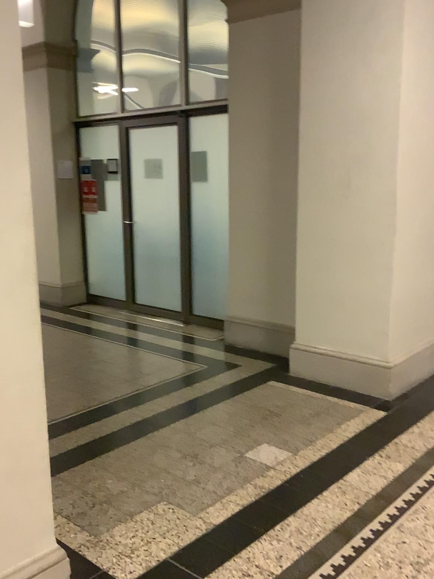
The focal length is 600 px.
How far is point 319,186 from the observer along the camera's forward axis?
4294 mm

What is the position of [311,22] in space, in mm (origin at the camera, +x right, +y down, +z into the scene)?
(655, -1854, 4165)

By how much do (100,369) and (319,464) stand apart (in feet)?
6.99

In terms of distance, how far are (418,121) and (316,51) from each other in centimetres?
86

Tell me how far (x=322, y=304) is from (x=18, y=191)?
299 centimetres

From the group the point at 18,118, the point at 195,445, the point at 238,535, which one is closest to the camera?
the point at 18,118

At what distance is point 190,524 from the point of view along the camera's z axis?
264cm

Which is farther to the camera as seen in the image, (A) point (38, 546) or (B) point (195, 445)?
(B) point (195, 445)

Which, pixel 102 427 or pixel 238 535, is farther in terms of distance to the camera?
pixel 102 427

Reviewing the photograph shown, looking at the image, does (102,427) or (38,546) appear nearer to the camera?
(38,546)

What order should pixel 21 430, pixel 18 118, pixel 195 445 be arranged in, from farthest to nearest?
pixel 195 445 > pixel 21 430 > pixel 18 118

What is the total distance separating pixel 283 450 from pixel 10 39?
2.50 meters

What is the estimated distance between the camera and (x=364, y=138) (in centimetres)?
401

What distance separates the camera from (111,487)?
2945 mm

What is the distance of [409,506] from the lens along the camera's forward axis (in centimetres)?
279

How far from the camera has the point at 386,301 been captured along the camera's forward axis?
4.00m

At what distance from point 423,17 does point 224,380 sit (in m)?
2.80

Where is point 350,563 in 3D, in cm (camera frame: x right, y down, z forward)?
(53, 108, 237)

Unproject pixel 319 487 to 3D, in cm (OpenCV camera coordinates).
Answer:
(51, 98, 296)

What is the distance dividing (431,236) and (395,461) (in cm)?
183

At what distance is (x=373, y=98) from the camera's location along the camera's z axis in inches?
155

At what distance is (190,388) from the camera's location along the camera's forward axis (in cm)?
430

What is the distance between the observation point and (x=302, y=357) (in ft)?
15.0
